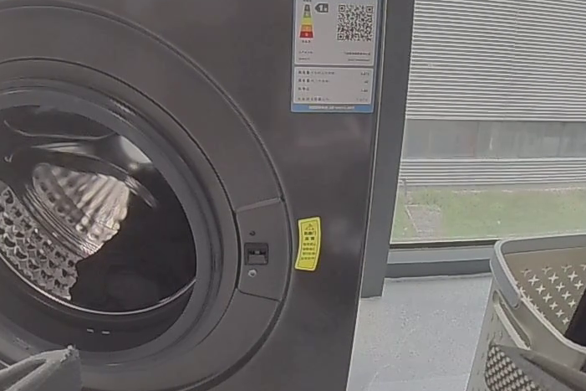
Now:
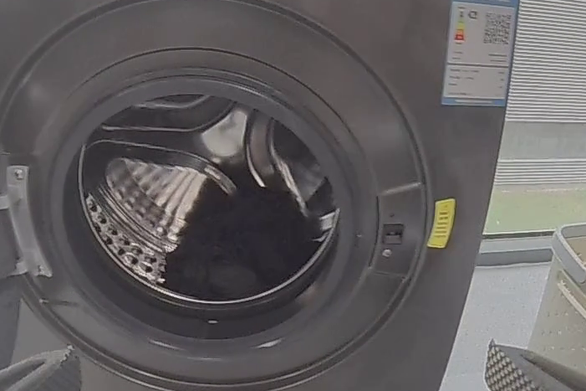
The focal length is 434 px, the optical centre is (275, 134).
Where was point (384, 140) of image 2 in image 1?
[235, 152]
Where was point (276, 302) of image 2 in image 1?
[162, 316]
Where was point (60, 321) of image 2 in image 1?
out of view
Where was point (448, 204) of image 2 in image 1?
[313, 223]
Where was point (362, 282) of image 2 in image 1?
[231, 302]
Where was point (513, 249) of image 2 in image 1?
[475, 258]
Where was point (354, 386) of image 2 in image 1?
out of view
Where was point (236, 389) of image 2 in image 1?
out of view
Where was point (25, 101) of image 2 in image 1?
out of view
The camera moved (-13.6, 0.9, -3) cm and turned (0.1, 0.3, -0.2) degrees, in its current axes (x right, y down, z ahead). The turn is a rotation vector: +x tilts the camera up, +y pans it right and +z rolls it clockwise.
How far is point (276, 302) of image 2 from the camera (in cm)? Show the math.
Match in image 1: (162, 316)
Lens distortion: too large to triangulate
Estimated depth ≈ 50.4 cm
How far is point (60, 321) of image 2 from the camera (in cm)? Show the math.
Match in image 1: out of view, so can't triangulate
Estimated depth ≈ 45.7 cm
